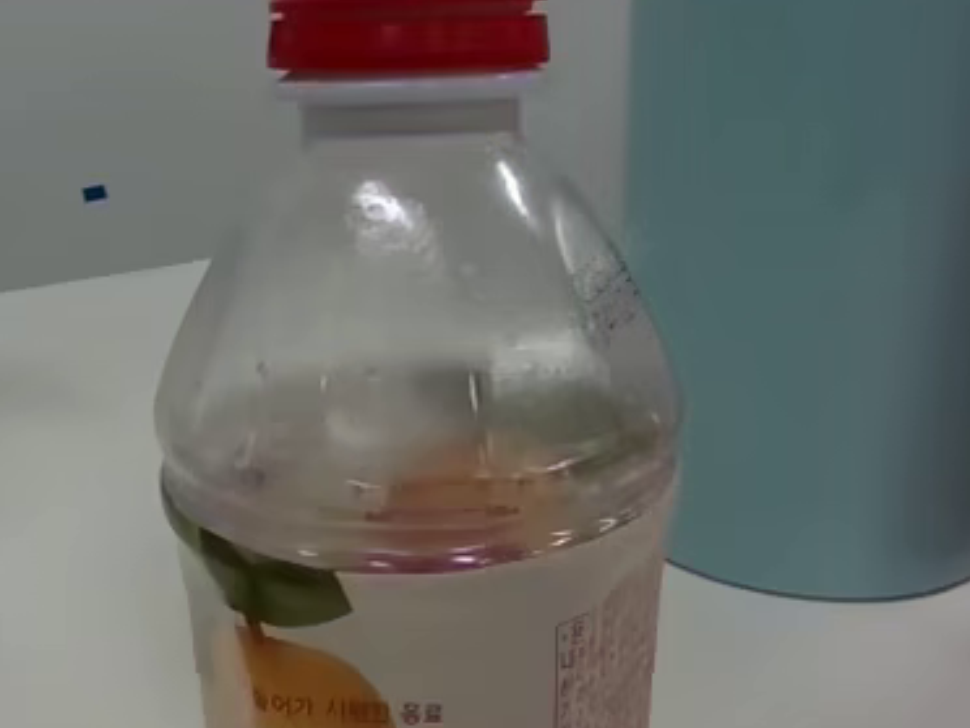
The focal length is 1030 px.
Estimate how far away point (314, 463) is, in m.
0.111
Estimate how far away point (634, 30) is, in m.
0.347
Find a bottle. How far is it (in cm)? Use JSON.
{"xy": [418, 583], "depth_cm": 11.0}
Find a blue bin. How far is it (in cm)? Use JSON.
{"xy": [817, 233], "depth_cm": 30.9}
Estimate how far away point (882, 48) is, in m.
0.281
